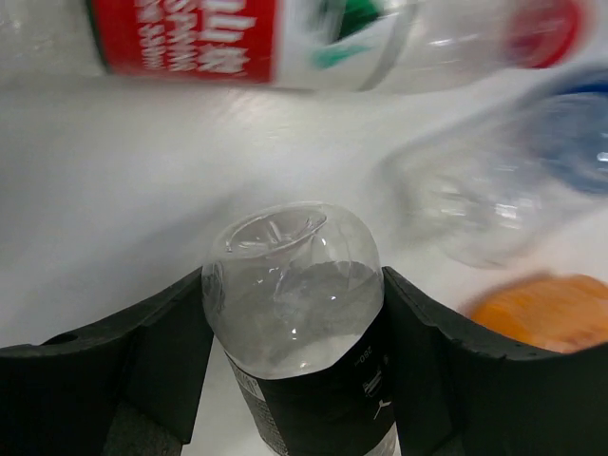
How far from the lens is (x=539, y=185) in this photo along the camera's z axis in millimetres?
235

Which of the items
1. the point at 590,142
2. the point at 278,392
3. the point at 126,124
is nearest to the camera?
the point at 278,392

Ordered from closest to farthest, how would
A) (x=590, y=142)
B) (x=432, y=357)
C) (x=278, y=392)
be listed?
(x=432, y=357)
(x=278, y=392)
(x=590, y=142)

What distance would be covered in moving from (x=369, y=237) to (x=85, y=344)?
15.2cm

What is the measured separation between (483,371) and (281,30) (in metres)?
0.097

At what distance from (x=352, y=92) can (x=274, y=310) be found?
109mm

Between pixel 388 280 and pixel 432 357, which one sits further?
pixel 388 280

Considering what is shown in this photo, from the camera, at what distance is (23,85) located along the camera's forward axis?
13.3 cm

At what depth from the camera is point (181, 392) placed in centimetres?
10.5

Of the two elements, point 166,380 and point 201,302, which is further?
point 201,302

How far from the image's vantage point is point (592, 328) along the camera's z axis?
8.55 inches

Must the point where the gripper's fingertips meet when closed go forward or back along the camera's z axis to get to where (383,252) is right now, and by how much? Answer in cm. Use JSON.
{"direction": "forward", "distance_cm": 6.2}

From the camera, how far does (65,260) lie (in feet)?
0.514

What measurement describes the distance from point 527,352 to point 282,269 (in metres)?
0.081

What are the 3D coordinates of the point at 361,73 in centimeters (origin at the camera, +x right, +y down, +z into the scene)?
(1.6, -4.9, 12.0)

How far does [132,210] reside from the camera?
0.159 meters

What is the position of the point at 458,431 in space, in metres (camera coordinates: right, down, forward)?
(0.027, 0.038, 0.068)

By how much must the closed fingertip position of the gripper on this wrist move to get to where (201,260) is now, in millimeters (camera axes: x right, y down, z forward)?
(-47, -2, 28)

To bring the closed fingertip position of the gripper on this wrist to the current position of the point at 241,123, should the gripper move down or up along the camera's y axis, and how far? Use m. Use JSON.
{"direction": "up", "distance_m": 0.063}

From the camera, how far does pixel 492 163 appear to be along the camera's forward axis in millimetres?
217

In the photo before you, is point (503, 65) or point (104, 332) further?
point (503, 65)

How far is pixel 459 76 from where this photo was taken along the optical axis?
190mm

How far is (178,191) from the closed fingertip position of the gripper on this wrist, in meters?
0.065

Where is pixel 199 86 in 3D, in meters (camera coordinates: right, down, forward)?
(-0.046, -0.057, 0.153)

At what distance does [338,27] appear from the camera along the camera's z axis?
0.351 ft

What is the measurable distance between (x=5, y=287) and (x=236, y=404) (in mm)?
127

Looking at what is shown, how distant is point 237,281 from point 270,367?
0.101ft
